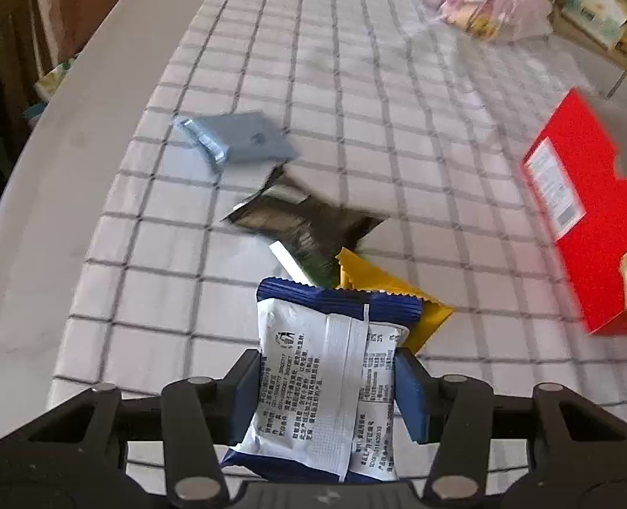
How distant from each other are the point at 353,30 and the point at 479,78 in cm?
17.8

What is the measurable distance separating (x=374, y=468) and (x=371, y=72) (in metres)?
0.420

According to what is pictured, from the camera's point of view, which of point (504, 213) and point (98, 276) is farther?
point (504, 213)

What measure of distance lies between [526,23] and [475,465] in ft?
2.399

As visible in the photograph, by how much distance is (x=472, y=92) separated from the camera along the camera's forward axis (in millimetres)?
485

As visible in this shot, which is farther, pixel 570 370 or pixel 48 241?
pixel 570 370

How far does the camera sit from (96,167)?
0.291 meters

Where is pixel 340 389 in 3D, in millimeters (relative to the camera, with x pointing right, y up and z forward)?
(9, -45, 142)

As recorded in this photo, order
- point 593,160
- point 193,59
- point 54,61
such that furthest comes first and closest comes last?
point 54,61, point 193,59, point 593,160

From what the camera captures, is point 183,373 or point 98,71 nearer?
point 183,373

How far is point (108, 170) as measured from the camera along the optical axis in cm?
29.2

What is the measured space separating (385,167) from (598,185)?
187mm

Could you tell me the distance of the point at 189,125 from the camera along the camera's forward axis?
30.4cm

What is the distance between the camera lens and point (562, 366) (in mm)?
287

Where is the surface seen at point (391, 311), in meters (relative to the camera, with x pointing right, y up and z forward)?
(0.027, -0.020, 0.151)

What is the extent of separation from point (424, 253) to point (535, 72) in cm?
49.7

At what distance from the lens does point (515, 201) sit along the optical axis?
1.254 ft

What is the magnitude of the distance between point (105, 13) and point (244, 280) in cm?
69.7

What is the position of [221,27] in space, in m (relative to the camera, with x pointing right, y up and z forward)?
(-0.105, 0.256, 0.441)

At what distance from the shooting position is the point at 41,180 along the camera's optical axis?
0.273 metres

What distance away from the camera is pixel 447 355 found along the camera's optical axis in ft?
0.889

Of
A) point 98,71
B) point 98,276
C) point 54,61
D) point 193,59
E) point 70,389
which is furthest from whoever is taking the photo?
point 54,61

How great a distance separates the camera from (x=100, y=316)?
23.1 centimetres
